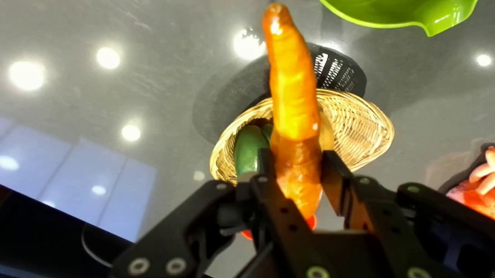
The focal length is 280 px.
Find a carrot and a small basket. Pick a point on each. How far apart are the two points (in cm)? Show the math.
Carrot: pixel (294, 104), depth ≈ 15.0 cm
Small basket: pixel (362, 127), depth ≈ 38.5 cm
Difference in the image plane ≈ 13.0 cm
Depth difference = 38.5 - 15.0 = 23.5 cm
Total distance = √(difference in the image plane² + depth difference²) = √(13.0² + 23.5²) = 26.9 cm
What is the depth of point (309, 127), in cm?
15.4
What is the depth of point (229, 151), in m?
0.40
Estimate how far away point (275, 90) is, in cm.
15.2
